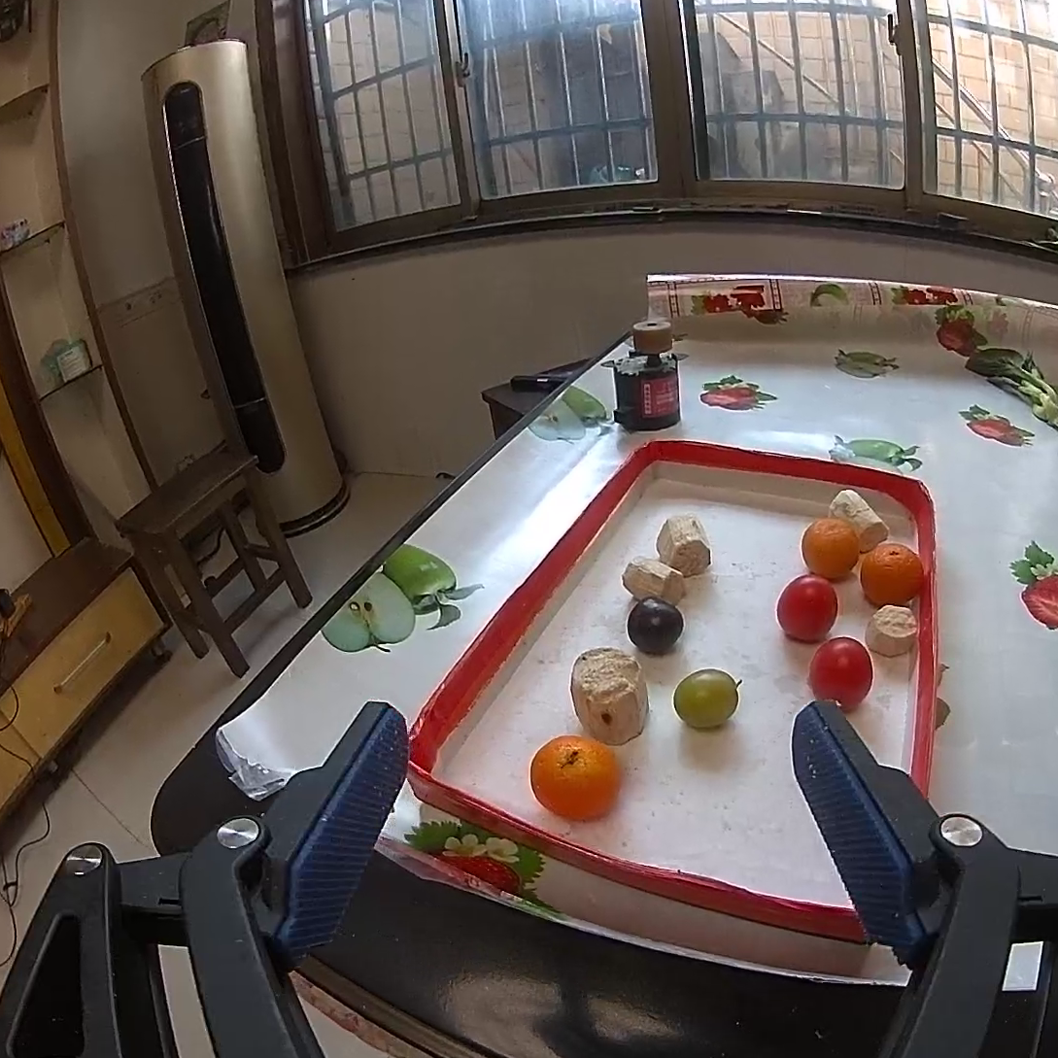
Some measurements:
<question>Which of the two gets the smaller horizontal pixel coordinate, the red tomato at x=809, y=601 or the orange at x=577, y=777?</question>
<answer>The orange</answer>
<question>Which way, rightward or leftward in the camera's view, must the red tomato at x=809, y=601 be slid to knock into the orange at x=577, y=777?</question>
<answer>Leftward</answer>
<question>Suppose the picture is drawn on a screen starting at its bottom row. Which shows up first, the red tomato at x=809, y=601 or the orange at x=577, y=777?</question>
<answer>The orange</answer>
